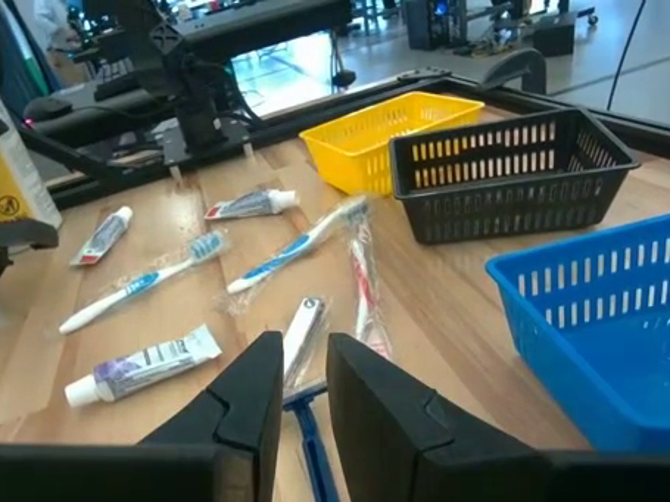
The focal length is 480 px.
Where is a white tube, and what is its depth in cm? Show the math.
Pixel: (131, 373)
Endpoints: (67, 398), (214, 339)
Apparent size = sqrt((214 - 67)**2 + (398 - 339)**2) = 158 px
Actual size ~ 10.0 cm
Depth = focal length * actual size / apparent size = 480 * 10.0 / 158 = 30.4 cm
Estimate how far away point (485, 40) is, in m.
4.354
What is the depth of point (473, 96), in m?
0.646
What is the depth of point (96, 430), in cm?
29.5
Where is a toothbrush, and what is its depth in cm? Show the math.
Pixel: (206, 245)
Endpoints: (64, 323), (225, 237)
Apparent size = sqrt((225 - 64)**2 + (323 - 237)**2) = 183 px
Actual size ~ 15.9 cm
Depth = focal length * actual size / apparent size = 480 * 15.9 / 183 = 41.7 cm
